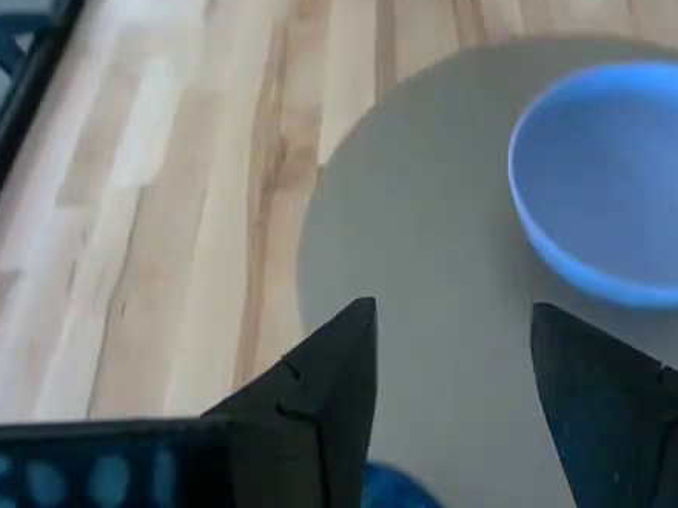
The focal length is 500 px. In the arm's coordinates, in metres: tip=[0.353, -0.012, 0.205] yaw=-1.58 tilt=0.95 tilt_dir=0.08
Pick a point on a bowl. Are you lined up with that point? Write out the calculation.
Bowl: at (661, 187)
Where the gripper would land, going straight down: (476, 471)
Offset right in the image ≈ 0.132 m
Offset up in the image ≈ 0.164 m
Image right, in the arm's axes = (cos(yaw), sin(yaw)) = (cos(-1.58), sin(-1.58)) = (-0.009, -1.000)
Image up, in the arm's axes = (-sin(yaw), cos(yaw)) = (1.000, -0.009)
Move = offset right · image right + offset up · image up = 0.132 · (-0.009, -1.000) + 0.164 · (1.000, -0.009) = (0.163, -0.133) m
Target = tip + move = (0.353, -0.012) + (0.163, -0.133) = (0.516, -0.145) m
Length of the move = √(0.163² + (-0.133)²) = 0.210 m
Lined up (within 0.02 m)? 0.210 ≥ 0.02, so no
